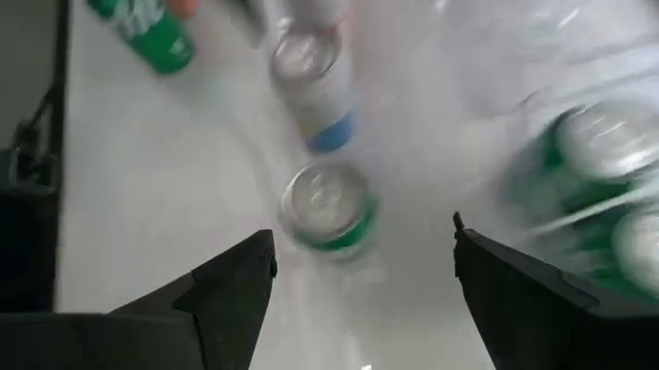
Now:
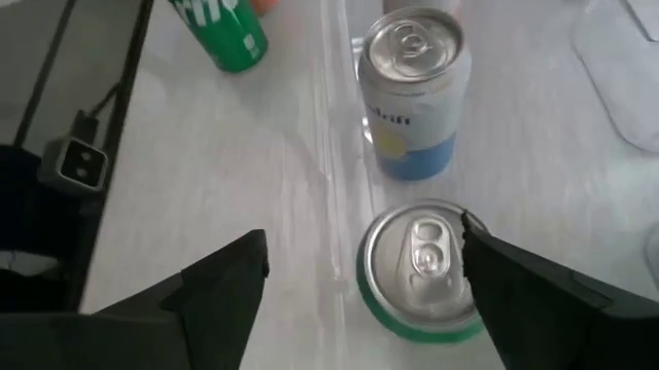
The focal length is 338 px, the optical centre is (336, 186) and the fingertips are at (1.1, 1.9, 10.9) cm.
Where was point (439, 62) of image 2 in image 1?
[324, 65]
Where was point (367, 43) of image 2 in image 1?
[273, 53]
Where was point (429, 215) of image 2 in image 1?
[326, 172]
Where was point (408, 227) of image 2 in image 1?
[313, 182]
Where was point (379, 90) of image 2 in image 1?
[287, 88]
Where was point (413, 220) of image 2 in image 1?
[316, 177]
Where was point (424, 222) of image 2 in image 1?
[323, 177]
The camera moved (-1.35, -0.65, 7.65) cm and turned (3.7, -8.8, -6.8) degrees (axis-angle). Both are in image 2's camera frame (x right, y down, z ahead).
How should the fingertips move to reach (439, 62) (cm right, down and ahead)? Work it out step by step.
Same point in image 1: (324, 65)
Lens distortion: small
Without the rotation = (324, 65) rotated by (-3.7, 8.8, 6.8) degrees = (389, 91)
Shift in x = 389 − 439 = -50 px
Pixels from centre = 389 − 336 = 53 px
Depth = (focal length × move right − pixels from centre × move ahead) / shift = (338 × (-1.35) − 53 × 7.65) / (-50) = (-456.3 − 405.45) / (-50) = -861.75 / (-50) = 17.2 cm
Right of the camera = (x − centre x) × depth / focal length = (439 − 336) × 17.2 / 338 = 5.2 cm
Down from the camera = (y − centre y) × depth / focal length = (62 − 186) × 17.2 / 338 = -6.3 cm
From the fingertips = (right, down, depth) − fingertips = (5.2, -6.3, 17.2) − (1.1, 1.9, 10.9) = (4.1, -8.2, 6.3) cm
Between the fingers? no
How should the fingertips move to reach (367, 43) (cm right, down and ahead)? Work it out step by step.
Same point in image 1: (273, 53)
Lens distortion: small
Without the rotation = (273, 53) rotated by (-3.7, 8.8, 6.8) degrees = (341, 76)
Shift in y = 76 − 43 = 33 px
Pixels from centre = 76 − 186 = -110 px
Depth = (focal length × move down − pixels from centre × move ahead) / shift = (338 × (-0.65) − (-110) × 7.65) / 33 = (-219.7 − (-841.5)) / 33 = 621.8 / 33 = 18.8 cm
Right of the camera = (x − centre x) × depth / focal length = (367 − 336) × 18.8 / 338 = 1.7 cm
Down from the camera = (y − centre y) × depth / focal length = (43 − 186) × 18.8 / 338 = -8.0 cm
From the fingertips = (right, down, depth) − fingertips = (1.7, -8.0, 18.8) − (1.1, 1.9, 10.9) = (0.6, -9.9, 7.9) cm
Between the fingers? no
